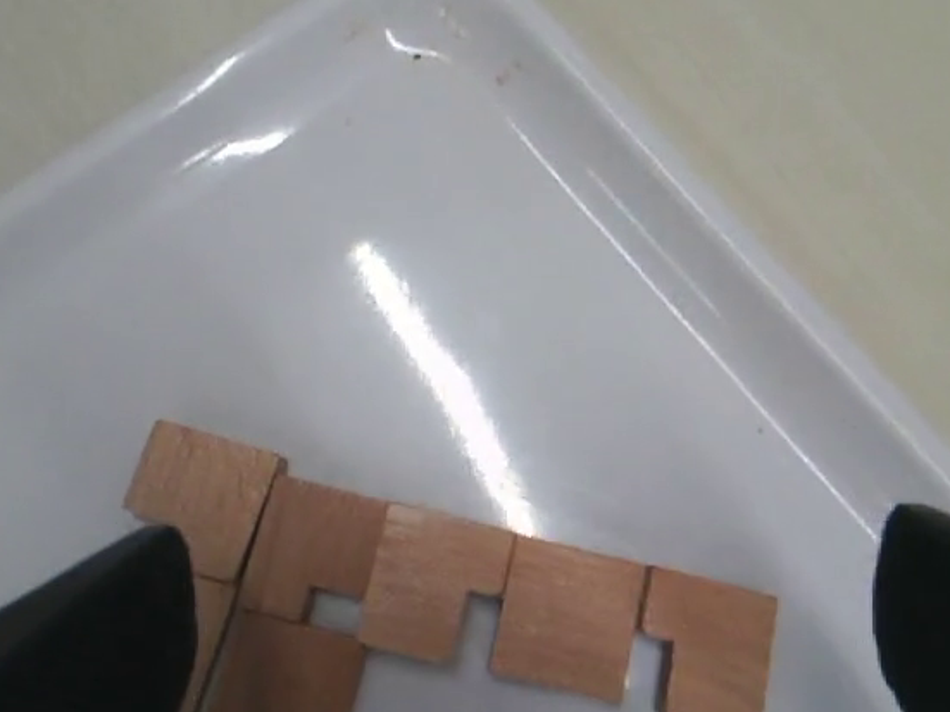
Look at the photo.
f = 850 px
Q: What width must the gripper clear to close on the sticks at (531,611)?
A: 1.0 inches
